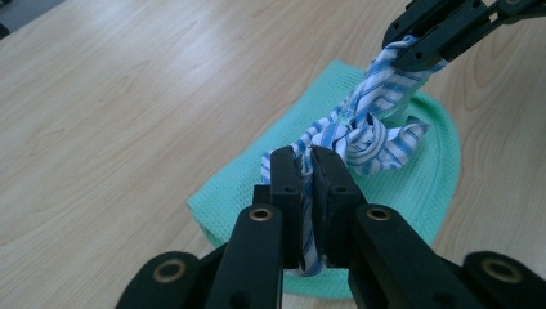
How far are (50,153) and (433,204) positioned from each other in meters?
0.293

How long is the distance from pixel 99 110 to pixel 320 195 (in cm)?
24.3

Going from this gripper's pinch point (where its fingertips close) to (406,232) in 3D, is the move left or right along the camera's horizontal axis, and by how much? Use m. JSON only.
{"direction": "right", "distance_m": 0.021}

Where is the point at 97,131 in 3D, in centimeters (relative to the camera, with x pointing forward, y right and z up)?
(23.7, -15.0, 1.9)

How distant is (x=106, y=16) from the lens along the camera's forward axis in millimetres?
326

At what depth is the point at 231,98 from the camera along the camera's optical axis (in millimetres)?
242

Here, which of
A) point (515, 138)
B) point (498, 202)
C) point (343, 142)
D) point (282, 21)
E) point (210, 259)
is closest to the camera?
point (210, 259)

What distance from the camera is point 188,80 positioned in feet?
0.850

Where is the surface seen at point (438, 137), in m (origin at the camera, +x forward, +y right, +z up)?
(0.199, 0.119, 0.013)

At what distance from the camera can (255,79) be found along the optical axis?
25.2 cm

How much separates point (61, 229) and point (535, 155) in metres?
0.332

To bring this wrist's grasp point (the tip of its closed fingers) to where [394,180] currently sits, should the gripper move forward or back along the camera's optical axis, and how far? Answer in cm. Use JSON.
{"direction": "forward", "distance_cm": 7.3}

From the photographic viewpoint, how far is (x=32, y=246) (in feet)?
0.626

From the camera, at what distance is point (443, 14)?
5.01 inches

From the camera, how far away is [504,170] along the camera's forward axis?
186mm

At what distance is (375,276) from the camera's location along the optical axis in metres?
0.066

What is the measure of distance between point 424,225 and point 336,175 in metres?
0.121

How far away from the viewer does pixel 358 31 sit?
272mm

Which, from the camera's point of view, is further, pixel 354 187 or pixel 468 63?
pixel 468 63

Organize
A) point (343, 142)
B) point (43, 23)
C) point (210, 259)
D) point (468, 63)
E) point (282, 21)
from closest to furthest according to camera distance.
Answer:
point (210, 259)
point (343, 142)
point (468, 63)
point (282, 21)
point (43, 23)

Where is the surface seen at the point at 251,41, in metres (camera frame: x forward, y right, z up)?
(0.278, -0.021, 0.113)

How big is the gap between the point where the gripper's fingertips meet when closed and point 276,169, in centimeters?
2.5

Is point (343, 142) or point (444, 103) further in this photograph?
point (444, 103)

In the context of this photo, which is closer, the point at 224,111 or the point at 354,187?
the point at 354,187

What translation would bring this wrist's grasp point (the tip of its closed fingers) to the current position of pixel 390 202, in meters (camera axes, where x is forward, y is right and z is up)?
(0.065, 0.066, -0.023)

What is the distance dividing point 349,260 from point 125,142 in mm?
212
